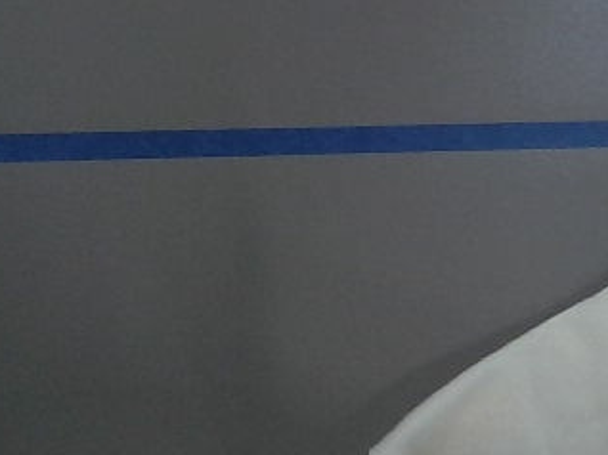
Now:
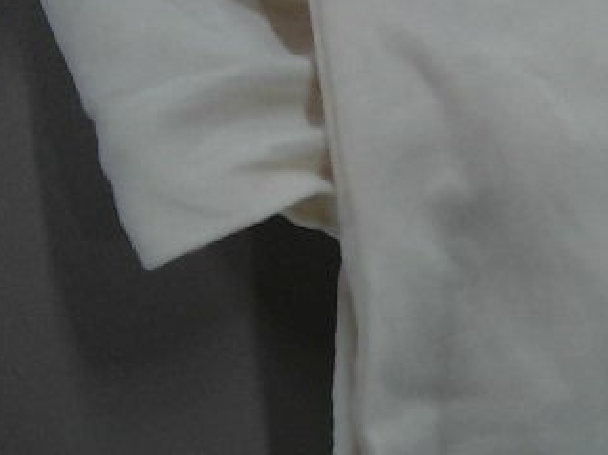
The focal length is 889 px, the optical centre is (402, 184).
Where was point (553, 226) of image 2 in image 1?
out of view
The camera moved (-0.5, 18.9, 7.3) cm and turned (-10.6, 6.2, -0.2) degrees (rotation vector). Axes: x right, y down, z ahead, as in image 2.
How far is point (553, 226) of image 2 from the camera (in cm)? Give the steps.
Same point in image 1: out of view, so can't triangulate
Depth by eye ≈ 15.4 cm
